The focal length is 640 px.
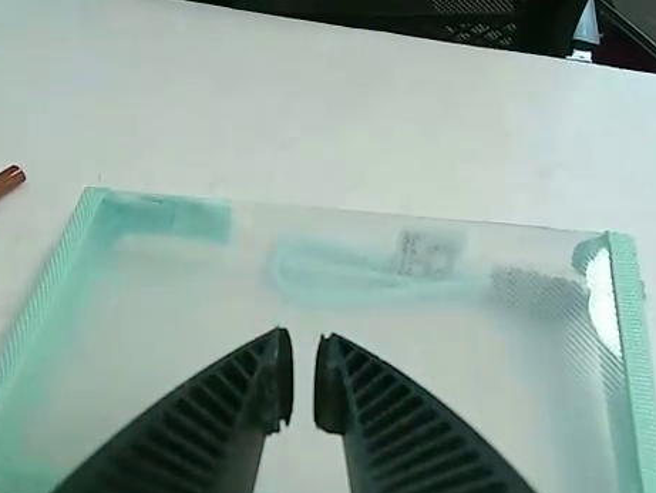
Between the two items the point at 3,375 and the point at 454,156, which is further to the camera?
the point at 454,156

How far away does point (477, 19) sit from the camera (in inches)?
25.30

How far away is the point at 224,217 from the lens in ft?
0.982

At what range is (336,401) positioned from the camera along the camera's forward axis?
12.0 cm

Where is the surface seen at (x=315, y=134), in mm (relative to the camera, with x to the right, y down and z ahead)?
(-7, -61, 353)

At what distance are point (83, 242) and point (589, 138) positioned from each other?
277 millimetres

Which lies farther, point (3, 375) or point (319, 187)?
point (319, 187)

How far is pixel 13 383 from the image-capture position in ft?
0.706

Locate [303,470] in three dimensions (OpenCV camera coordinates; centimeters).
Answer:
(-0.8, 7.6, 21.7)

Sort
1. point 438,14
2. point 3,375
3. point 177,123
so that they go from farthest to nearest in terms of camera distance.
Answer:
1. point 438,14
2. point 177,123
3. point 3,375

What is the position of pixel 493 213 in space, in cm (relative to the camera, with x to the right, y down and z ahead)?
(8.2, -1.7, 31.6)

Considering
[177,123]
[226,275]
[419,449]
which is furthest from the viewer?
[177,123]

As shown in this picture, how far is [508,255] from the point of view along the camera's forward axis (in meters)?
0.296

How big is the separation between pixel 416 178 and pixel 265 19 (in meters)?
0.189

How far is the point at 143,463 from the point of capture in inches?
3.64

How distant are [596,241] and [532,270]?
41 millimetres

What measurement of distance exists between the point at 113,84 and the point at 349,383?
31.1 centimetres

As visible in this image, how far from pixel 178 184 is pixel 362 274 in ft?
0.339

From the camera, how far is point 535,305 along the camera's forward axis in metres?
0.276

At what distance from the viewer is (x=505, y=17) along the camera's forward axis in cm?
63.7

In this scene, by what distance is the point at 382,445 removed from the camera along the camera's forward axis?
0.098m

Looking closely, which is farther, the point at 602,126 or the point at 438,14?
the point at 438,14

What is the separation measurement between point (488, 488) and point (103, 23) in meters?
0.416
